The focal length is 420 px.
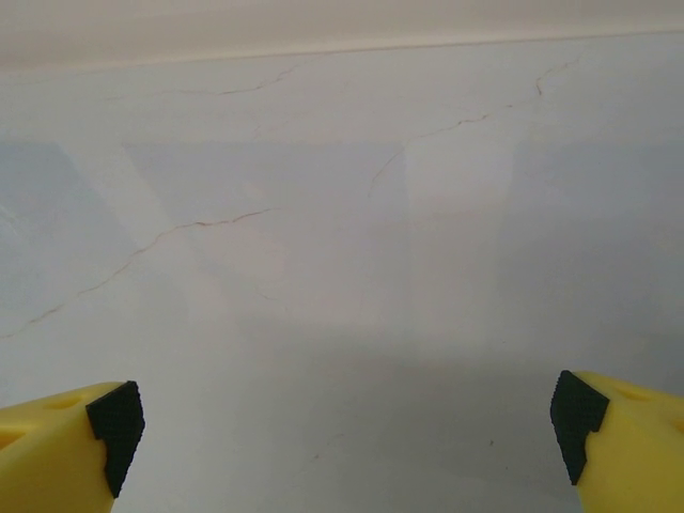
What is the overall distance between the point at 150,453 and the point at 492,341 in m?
0.154

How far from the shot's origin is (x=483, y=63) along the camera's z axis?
1.106 feet

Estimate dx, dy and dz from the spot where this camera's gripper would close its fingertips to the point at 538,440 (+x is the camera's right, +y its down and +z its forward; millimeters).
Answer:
(72, 34, 60)

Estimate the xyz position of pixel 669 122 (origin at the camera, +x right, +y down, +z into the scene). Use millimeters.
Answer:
(202, -82, 255)

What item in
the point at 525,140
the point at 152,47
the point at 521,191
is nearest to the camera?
the point at 521,191

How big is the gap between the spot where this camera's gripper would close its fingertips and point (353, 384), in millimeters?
89

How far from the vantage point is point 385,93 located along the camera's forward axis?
33.2cm

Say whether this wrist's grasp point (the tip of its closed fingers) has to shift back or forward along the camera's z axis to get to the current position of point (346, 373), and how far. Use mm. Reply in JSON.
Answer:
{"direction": "forward", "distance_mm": 90}

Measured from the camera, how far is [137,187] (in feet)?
1.003

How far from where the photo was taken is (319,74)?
14.71 inches

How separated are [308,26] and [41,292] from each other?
1.100ft

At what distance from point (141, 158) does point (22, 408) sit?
0.961 feet

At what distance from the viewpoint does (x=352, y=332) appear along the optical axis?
0.647 feet

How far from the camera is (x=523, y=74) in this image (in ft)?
1.042

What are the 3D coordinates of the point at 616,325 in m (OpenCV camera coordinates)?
(0.118, 0.029, 0.177)

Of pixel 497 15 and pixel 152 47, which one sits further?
pixel 152 47

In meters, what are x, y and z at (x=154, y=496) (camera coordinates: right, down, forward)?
(-0.073, 0.095, 0.164)

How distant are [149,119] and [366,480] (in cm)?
35.1

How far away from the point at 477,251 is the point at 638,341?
0.257ft

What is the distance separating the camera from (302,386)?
0.184 meters

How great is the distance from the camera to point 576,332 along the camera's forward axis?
0.584ft

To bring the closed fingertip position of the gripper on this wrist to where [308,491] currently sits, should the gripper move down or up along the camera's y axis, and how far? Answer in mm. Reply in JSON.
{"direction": "down", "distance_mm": 54}

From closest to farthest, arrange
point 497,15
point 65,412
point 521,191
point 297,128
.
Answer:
point 65,412 < point 521,191 < point 297,128 < point 497,15

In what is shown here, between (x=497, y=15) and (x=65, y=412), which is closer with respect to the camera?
(x=65, y=412)

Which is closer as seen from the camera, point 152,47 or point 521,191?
point 521,191

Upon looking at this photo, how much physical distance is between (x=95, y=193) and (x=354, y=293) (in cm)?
22.3

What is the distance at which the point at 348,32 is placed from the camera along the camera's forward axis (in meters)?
0.412
